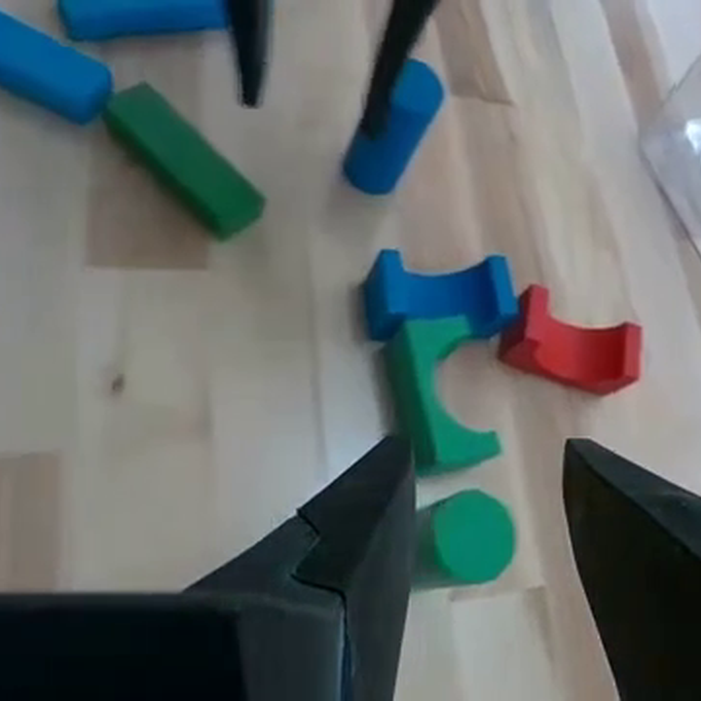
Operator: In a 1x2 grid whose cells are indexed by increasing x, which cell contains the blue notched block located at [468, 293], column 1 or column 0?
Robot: Column 1
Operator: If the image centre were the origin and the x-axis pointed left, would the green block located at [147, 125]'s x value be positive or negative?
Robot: Positive
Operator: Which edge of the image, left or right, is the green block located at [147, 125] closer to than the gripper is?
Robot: Left
